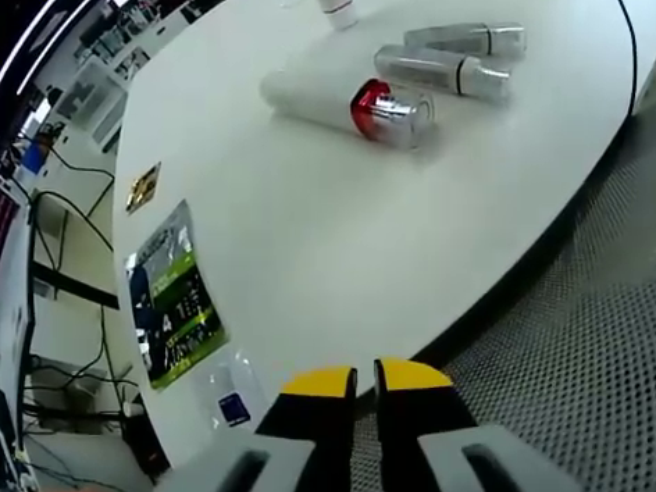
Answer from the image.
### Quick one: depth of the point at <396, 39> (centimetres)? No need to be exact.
27 cm

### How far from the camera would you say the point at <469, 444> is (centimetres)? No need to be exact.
5 cm

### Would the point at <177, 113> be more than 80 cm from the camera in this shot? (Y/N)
N

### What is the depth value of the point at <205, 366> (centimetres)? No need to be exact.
21 cm

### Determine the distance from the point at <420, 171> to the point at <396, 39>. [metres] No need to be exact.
0.19 m

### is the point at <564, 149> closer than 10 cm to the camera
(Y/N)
N

